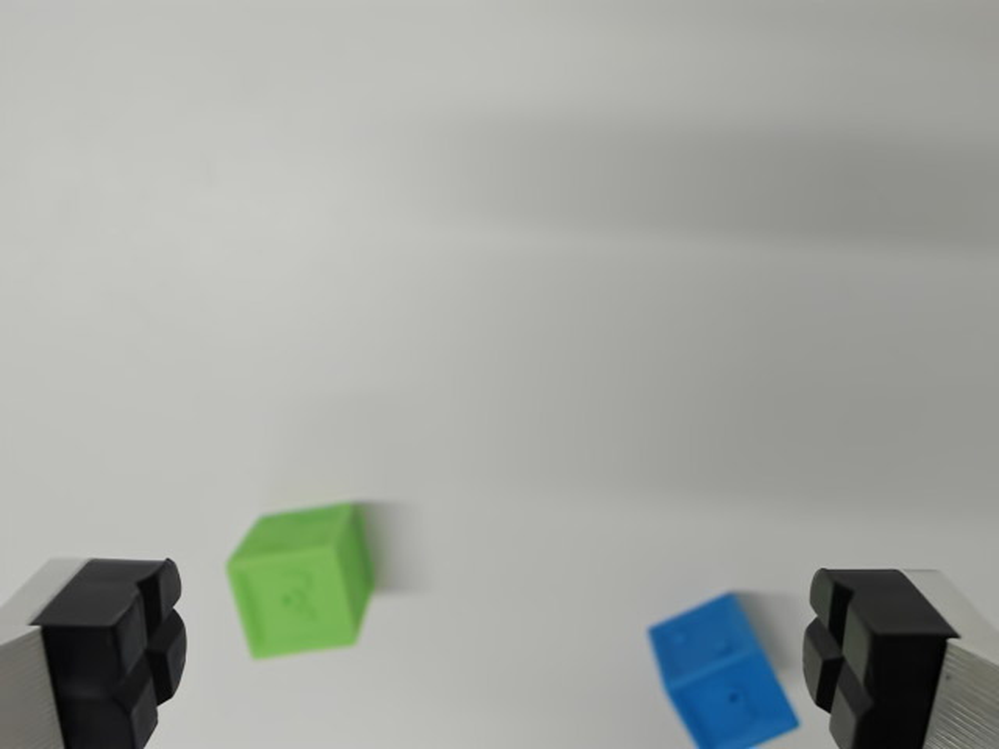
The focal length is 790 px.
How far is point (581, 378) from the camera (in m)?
0.413
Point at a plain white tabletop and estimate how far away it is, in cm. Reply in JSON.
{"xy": [500, 281], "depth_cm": 40.0}
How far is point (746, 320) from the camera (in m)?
0.403
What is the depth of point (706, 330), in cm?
40.5
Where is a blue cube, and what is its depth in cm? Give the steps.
Location: (721, 674)
Opposite edges: (672, 702), (768, 657)
Size in pixels = sqrt((768 - 672)^2 + (702 - 657)^2) = 106 px
Physical size ≈ 5.4 cm
Distance from the camera = focal length * physical size / size in pixels = 790 * 5.4 / 106 = 40.2 cm
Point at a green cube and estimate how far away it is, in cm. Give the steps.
Location: (298, 578)
Opposite edges: (233, 592), (374, 570)
Size in pixels = sqrt((374 - 233)^2 + (592 - 570)^2) = 143 px
Physical size ≈ 7.6 cm
Distance from the camera = focal length * physical size / size in pixels = 790 * 7.6 / 143 = 42.0 cm
